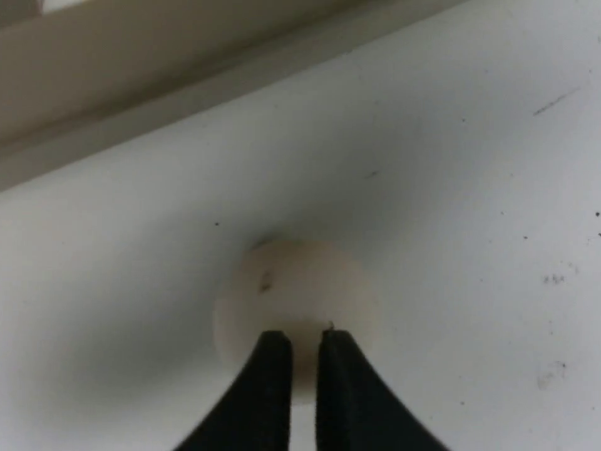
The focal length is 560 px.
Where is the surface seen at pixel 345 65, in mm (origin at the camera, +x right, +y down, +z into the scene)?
(15, -53, 187)

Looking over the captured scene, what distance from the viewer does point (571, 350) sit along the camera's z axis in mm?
175

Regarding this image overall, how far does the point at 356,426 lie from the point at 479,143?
13.4 centimetres

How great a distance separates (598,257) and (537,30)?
8.7 cm

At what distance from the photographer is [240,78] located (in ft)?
0.576

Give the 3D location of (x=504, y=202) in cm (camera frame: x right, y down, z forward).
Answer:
(6.6, -0.7, 18.6)

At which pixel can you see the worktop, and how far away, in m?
(518,188), 0.189 m

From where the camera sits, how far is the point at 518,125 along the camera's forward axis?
19.7 centimetres

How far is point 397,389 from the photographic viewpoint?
0.159 meters

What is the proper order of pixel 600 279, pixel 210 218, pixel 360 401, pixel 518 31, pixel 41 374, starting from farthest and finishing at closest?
pixel 518 31 → pixel 600 279 → pixel 210 218 → pixel 41 374 → pixel 360 401

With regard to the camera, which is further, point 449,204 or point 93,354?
point 449,204

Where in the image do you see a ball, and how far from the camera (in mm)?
(295, 294), 149 mm

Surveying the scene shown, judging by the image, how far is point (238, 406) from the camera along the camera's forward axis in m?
0.085

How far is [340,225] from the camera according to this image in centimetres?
17.0

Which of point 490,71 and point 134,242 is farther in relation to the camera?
point 490,71

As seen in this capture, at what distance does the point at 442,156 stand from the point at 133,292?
10.5 centimetres

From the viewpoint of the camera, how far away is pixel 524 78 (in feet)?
0.668

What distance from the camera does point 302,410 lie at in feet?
0.496
